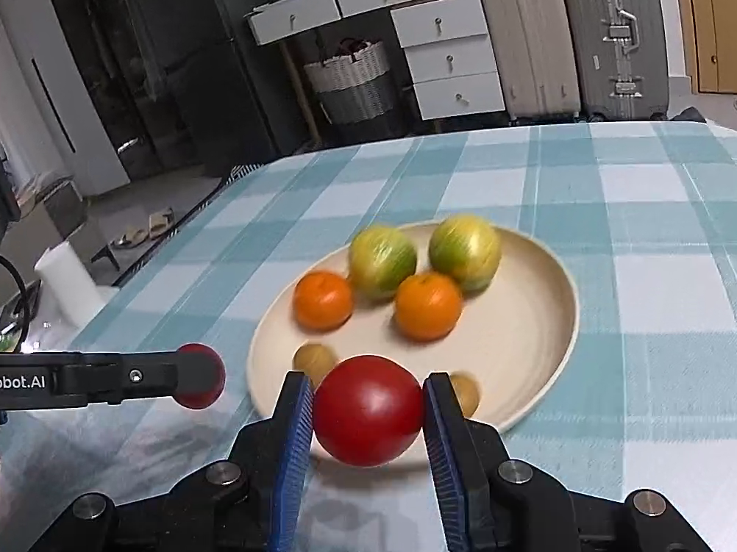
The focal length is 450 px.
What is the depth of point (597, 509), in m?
0.067
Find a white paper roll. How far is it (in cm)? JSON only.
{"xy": [60, 268], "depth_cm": 54.4}
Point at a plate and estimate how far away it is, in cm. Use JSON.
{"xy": [514, 334], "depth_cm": 22.8}
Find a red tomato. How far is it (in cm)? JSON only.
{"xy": [367, 407], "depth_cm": 10.8}
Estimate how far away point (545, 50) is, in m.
1.439
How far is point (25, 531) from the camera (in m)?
0.215
